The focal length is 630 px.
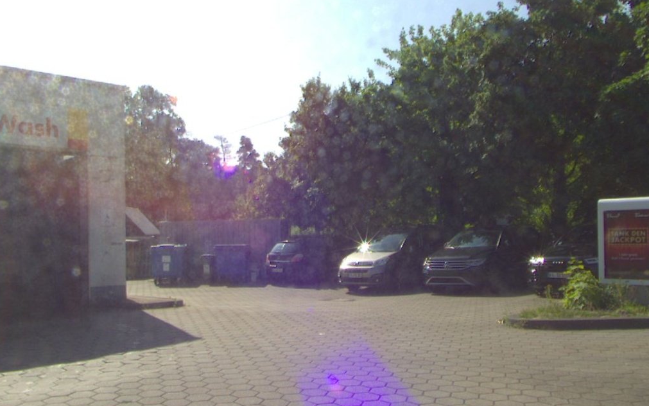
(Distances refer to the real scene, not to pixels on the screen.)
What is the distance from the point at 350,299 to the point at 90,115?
791 centimetres

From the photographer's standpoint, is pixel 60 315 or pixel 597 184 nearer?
pixel 60 315

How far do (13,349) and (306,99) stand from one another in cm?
1799

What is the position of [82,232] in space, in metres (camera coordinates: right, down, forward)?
(-5.06, 0.60, 12.79)

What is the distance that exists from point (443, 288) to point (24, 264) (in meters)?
10.6

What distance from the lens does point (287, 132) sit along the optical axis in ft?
80.7

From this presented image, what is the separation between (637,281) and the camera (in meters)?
10.8

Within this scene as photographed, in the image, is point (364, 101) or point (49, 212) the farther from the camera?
point (364, 101)

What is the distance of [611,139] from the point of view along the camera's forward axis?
15296mm

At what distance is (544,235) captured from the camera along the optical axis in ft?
80.0

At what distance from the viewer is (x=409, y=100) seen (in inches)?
952

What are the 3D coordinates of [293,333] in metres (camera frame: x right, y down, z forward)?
(-0.47, 1.83, 9.10)

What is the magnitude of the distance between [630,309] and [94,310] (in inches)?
369

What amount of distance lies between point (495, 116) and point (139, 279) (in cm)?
1462

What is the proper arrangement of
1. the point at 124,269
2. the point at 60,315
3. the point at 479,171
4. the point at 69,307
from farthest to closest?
the point at 479,171
the point at 124,269
the point at 69,307
the point at 60,315

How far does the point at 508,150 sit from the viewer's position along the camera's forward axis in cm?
1785

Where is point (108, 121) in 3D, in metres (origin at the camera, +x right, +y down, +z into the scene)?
(-4.59, -1.65, 13.06)

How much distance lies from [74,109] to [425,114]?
42.5ft

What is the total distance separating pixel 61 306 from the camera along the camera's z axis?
12437mm

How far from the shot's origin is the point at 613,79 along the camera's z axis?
18.0 meters

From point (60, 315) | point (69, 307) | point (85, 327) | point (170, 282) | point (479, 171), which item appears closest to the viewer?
point (85, 327)

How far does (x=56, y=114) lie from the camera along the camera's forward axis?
12249 millimetres

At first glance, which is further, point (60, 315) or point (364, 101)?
point (364, 101)
